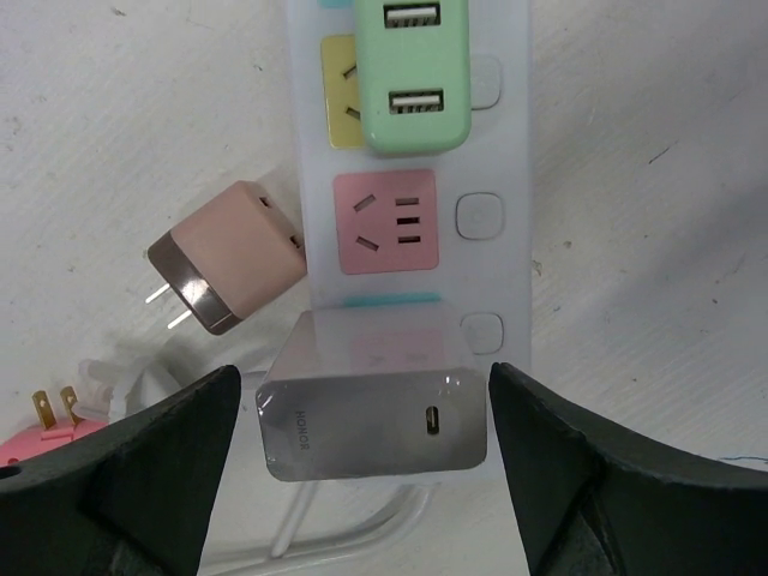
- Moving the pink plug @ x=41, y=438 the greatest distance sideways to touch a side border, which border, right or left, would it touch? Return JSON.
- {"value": "right"}
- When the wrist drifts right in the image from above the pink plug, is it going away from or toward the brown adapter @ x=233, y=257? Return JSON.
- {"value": "toward"}
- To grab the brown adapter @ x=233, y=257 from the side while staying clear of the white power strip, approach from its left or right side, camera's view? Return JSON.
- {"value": "left"}
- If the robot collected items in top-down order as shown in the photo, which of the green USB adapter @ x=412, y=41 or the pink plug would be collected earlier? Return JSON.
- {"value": "the green USB adapter"}
